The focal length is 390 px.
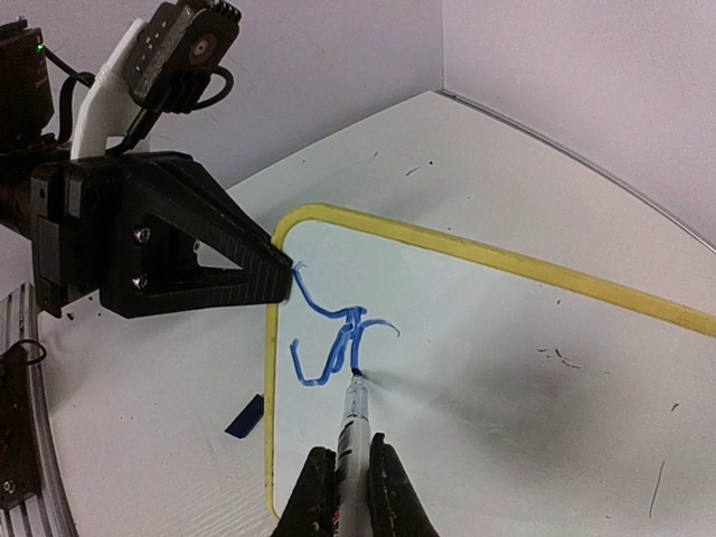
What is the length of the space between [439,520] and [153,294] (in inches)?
6.69

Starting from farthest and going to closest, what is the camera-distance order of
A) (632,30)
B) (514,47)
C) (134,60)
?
(514,47) > (632,30) > (134,60)

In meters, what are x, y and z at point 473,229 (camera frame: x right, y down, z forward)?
(0.131, -0.042, 0.391)

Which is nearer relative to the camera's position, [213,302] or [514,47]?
[213,302]

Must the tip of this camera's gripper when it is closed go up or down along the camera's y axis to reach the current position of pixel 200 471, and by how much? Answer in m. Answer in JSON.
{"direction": "down", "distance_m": 0.110}

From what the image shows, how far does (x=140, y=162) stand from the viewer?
142 millimetres

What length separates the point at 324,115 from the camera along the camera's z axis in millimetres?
548

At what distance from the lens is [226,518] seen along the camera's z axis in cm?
24.0

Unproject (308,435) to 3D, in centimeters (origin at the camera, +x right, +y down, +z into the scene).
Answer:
(-2.0, 8.2, 17.8)

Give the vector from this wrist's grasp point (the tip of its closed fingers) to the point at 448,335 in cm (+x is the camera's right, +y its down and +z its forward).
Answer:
(3.2, -2.9, 3.6)

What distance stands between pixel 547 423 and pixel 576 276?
5.7 cm

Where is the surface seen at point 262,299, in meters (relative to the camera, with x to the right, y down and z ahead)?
(-0.035, 0.012, 0.152)

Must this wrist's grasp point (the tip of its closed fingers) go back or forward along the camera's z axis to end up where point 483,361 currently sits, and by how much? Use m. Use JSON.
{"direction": "forward", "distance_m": 0.033}

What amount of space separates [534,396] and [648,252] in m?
0.348

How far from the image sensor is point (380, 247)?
0.433ft

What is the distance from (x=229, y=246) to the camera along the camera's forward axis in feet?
0.469

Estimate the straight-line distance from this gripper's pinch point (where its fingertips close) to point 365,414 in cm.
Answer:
2.6

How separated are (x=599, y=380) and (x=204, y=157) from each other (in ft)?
1.626

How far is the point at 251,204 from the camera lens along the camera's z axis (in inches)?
18.39

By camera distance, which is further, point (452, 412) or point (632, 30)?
point (632, 30)

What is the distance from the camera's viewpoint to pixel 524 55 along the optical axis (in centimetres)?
46.8

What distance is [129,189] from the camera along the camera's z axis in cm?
13.4

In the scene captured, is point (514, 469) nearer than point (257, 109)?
Yes

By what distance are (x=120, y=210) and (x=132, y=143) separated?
0.041 m

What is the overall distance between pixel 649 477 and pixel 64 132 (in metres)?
0.308

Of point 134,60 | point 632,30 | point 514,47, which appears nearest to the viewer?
point 134,60

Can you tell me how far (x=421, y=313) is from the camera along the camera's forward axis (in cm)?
13.2
